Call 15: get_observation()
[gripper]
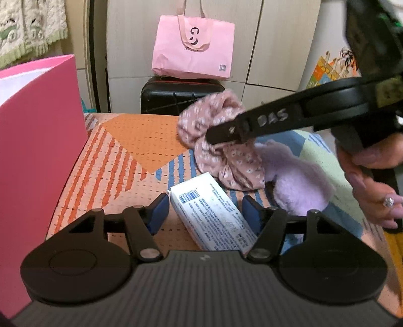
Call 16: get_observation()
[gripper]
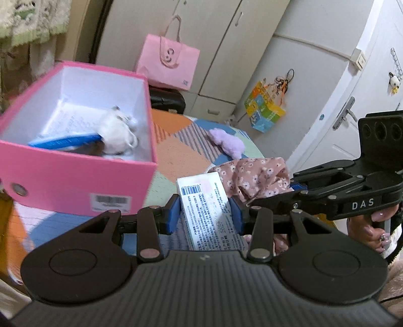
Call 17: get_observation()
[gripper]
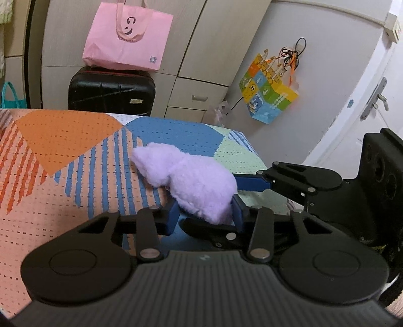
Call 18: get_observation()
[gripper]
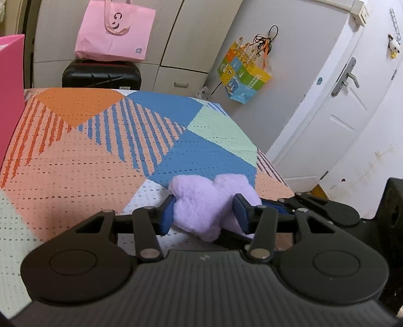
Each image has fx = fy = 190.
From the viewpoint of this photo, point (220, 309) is 37 millimeters away.
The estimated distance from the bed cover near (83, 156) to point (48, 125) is 78 millimeters.
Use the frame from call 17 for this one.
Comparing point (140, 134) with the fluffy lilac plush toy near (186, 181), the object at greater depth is point (140, 134).
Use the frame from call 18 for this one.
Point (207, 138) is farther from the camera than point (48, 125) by 112 millimeters.
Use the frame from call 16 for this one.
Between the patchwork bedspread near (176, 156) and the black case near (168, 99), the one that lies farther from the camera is the black case.
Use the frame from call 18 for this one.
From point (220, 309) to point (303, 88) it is 774 millimeters.
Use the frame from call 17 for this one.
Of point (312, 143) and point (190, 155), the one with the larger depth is point (312, 143).
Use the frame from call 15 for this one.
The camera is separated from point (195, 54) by 662 millimeters.
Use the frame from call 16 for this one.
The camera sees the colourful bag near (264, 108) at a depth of 997 millimeters.
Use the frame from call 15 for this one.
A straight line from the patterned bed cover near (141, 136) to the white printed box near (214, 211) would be 143 millimeters long.
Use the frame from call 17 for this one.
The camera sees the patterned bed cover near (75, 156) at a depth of 165 millimeters.
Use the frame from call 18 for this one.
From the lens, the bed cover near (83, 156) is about 173 millimeters away.
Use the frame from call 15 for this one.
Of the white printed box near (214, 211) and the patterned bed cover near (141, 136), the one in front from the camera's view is the white printed box.
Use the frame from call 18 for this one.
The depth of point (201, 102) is 392 millimeters.
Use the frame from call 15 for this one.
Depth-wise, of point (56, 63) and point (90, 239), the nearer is point (90, 239).
